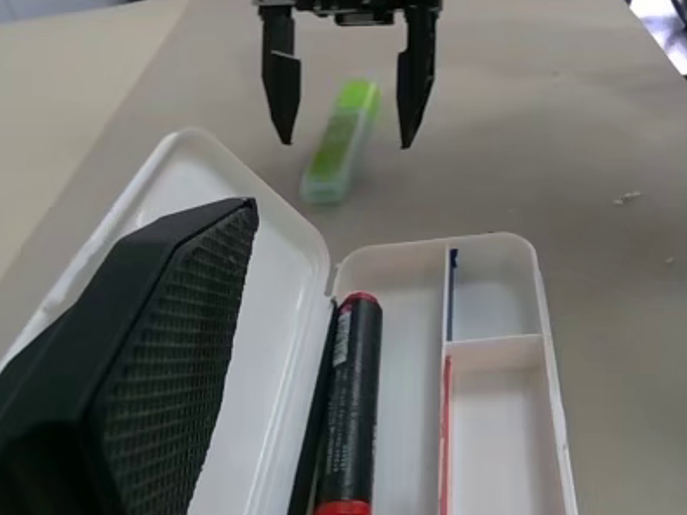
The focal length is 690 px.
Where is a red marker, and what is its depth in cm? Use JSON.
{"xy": [343, 500], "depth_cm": 21.2}
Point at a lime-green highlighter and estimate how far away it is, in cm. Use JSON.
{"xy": [327, 178], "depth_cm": 37.7}
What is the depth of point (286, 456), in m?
0.218
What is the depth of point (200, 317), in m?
0.080
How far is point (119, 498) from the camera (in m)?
0.061
